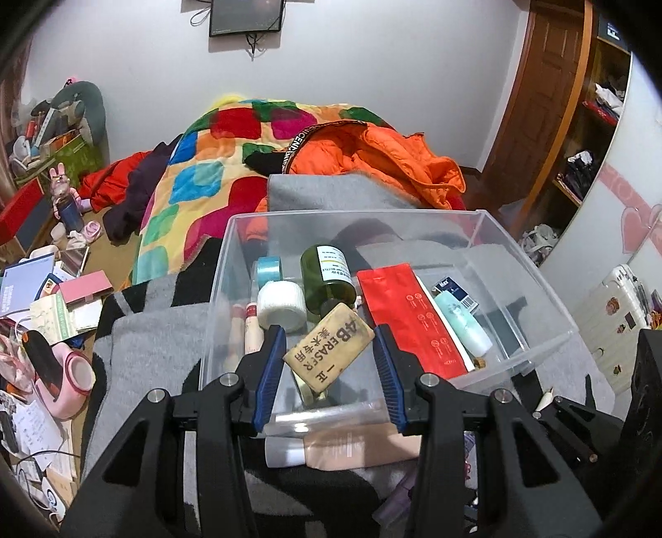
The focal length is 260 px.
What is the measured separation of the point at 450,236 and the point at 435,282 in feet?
0.172

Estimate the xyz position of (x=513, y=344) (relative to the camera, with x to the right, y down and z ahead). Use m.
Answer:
(0.176, 0.075, 0.190)

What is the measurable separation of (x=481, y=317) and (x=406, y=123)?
1844 millimetres

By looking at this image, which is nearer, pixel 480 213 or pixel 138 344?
pixel 138 344

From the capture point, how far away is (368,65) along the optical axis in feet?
4.048

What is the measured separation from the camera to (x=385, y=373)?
0.293 ft

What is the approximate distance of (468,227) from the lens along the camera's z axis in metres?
0.244

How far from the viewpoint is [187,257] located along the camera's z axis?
1.193 ft

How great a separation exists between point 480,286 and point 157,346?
325mm

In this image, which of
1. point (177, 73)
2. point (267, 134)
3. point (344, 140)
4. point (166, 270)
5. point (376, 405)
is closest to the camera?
point (376, 405)

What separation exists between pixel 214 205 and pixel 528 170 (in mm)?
2165

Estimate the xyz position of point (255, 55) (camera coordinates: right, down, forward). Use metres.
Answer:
(-0.435, -1.222, 1.037)

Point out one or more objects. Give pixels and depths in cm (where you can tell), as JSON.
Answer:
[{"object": "mint tube", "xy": [464, 323], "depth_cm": 19.9}, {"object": "red pouch", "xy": [406, 315], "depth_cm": 19.5}, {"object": "orange jacket", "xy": [393, 157], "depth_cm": 41.5}, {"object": "clear plastic bin", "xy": [530, 269]}, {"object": "green bottle", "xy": [327, 277], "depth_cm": 19.1}, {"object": "tan eraser", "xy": [331, 352], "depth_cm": 10.7}]

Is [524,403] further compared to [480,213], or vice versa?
[480,213]

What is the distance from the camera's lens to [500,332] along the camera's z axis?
208mm

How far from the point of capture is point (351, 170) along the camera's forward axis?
1.400 ft

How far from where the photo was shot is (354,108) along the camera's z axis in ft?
2.560

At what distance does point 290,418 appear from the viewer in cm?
9.1
